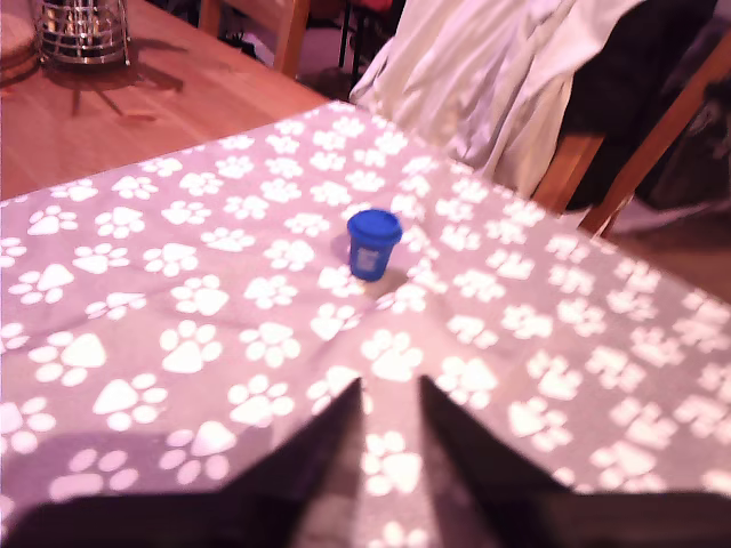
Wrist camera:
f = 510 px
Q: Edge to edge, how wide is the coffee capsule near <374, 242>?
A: About 2.9 cm, judging by the image.
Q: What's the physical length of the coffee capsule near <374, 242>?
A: It's 4.8 cm long.
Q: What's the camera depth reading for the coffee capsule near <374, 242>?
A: 31.8 cm, roughly.
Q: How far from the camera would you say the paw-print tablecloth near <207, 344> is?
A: It's about 28.1 cm away.
